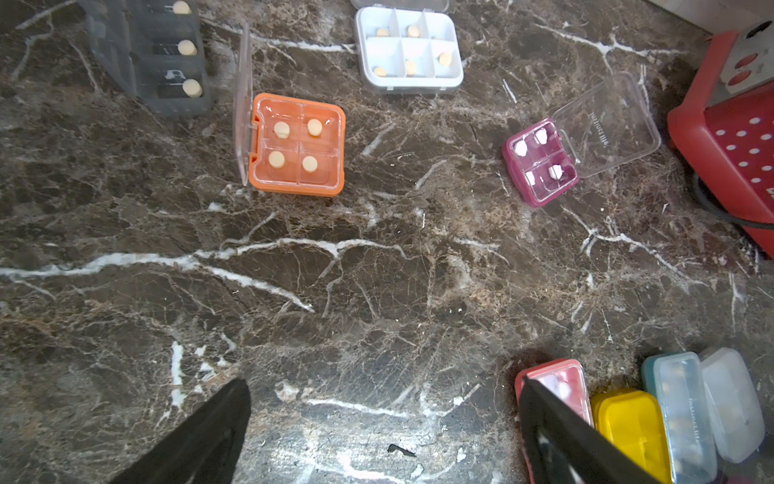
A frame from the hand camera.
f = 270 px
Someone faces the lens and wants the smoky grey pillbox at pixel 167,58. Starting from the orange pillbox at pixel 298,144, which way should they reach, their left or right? right
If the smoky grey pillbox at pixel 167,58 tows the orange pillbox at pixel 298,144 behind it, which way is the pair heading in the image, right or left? left
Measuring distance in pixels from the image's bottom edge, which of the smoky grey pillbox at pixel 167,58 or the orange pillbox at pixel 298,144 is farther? the smoky grey pillbox
